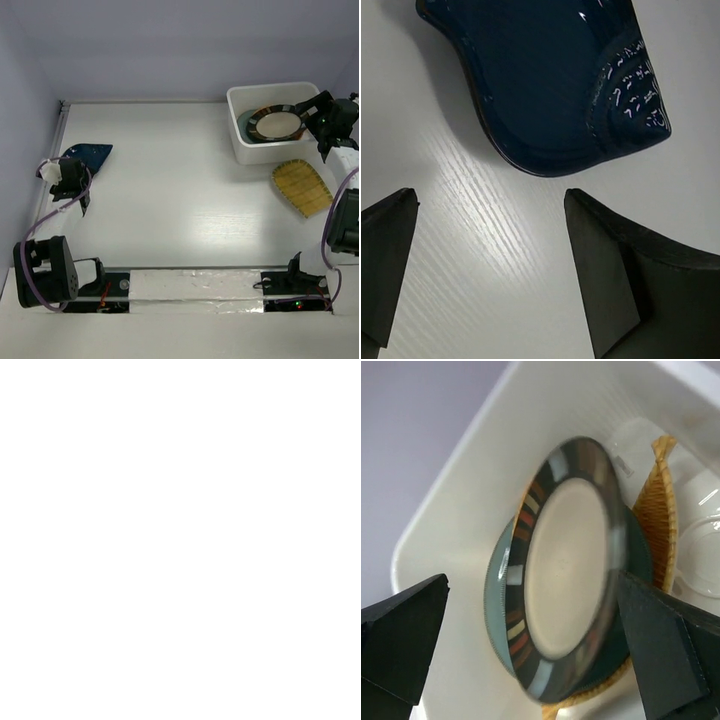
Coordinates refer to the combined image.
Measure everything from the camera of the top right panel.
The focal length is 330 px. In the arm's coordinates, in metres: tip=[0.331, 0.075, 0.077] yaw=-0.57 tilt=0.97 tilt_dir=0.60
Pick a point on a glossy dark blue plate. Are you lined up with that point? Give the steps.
Glossy dark blue plate: at (543, 61)
Going straight down, the gripper lands at: (438, 183)
Error right in the picture ≈ 0.061 m
Error up in the picture ≈ 0.077 m
Picture right, in the arm's axes = (cos(yaw), sin(yaw)) = (cos(-0.57), sin(-0.57)) = (0.842, -0.540)
Picture up, in the arm's axes = (-sin(yaw), cos(yaw)) = (0.540, 0.842)
Move = error right * picture right + error up * picture up = 0.061 * (0.842, -0.540) + 0.077 * (0.540, 0.842) = (0.093, 0.032) m
Target = tip + move = (0.331, 0.075) + (0.093, 0.032) = (0.424, 0.107) m
Length of the move = sqrt(0.093^2 + 0.032^2) = 0.098 m
Lined up (within 0.02 m)? 0.098 >= 0.02, so no
